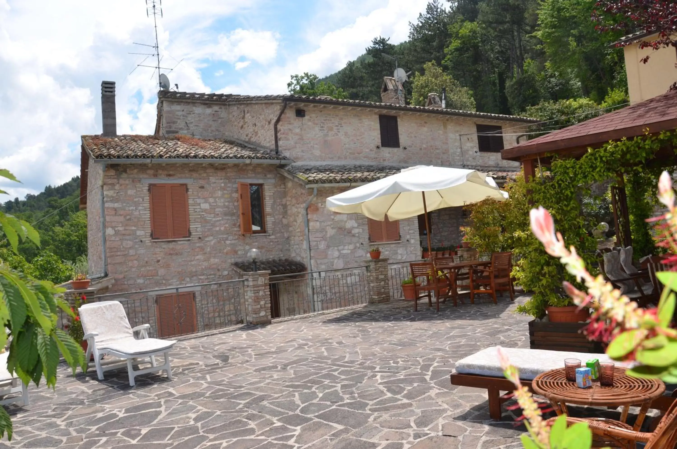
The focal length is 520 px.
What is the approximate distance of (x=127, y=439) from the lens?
4.56 metres

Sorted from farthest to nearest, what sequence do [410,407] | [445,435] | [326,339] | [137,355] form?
[326,339] > [137,355] > [410,407] > [445,435]

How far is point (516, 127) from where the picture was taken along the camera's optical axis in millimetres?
21359

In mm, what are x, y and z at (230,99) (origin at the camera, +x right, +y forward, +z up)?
(-3635, 17641, 4213)

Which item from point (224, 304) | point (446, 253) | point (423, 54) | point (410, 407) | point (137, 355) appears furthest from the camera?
point (423, 54)

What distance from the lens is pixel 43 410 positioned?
5.78m

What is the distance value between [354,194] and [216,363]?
412 cm

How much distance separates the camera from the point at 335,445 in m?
4.04

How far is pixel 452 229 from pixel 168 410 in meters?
15.2

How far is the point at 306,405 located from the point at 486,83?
32.5 metres

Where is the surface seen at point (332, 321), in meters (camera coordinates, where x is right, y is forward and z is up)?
(-0.13, 10.46, -1.93)

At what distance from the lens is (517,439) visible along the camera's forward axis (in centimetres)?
376

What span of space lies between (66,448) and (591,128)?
6000 millimetres

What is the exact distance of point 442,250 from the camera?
18.0m

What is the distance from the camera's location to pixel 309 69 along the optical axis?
118ft

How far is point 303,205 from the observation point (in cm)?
1475

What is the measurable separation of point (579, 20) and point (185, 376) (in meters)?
29.3

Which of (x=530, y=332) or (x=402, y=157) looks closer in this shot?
(x=530, y=332)

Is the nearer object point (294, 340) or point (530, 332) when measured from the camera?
point (530, 332)

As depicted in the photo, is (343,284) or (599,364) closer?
(599,364)

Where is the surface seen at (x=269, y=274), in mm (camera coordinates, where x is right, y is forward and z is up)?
(-1447, 10961, -1055)

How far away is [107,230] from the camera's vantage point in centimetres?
1316

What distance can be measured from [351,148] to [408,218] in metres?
2.93
